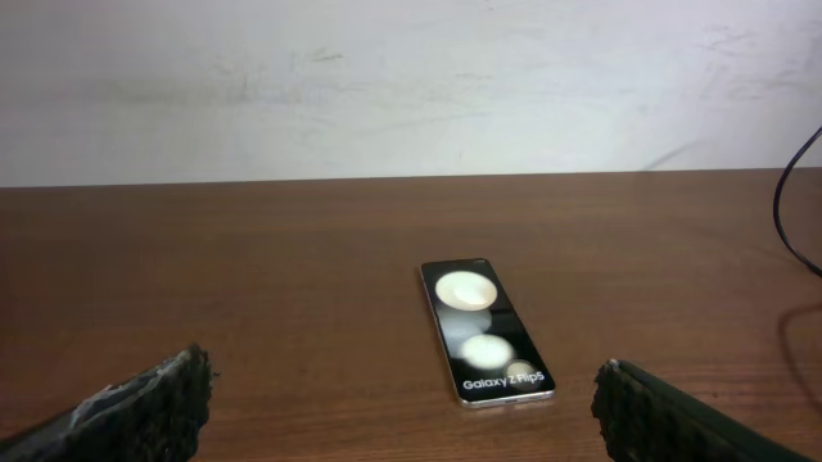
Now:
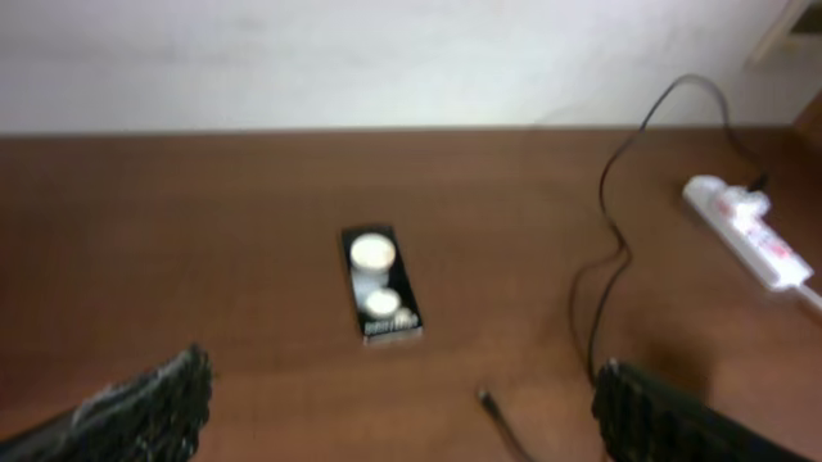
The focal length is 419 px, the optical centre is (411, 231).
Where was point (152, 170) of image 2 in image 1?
[209, 211]
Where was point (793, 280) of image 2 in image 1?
out of view
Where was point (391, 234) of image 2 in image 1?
[488, 272]
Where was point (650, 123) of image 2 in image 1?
[800, 165]
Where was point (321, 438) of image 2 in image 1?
out of view
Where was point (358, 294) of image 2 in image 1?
[450, 339]
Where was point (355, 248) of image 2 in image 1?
[440, 284]
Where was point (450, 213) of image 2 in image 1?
[563, 252]
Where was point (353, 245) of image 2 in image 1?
[438, 281]
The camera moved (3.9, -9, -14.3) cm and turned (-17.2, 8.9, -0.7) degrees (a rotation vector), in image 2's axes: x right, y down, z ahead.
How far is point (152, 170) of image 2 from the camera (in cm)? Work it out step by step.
Same point in image 1: (209, 211)
Lens distortion: small
Without the rotation = (209, 211) rotated by (17.2, -8.9, 0.7) degrees = (105, 67)
Shift in y = 67 - 170 = -103 px
Pixels from centre = 67 - 231 = -164 px
Depth = (focal length * move down - pixels from centre * move ahead) / shift = (419 * (-9) - (-164) * (-14.3)) / (-103) = (-3771 - 2345.2) / (-103) = -6116.2 / (-103) = 59.4 cm
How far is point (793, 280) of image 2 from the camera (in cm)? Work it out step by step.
Same point in image 1: out of view, so can't triangulate
Depth by eye ~ 56.3 cm
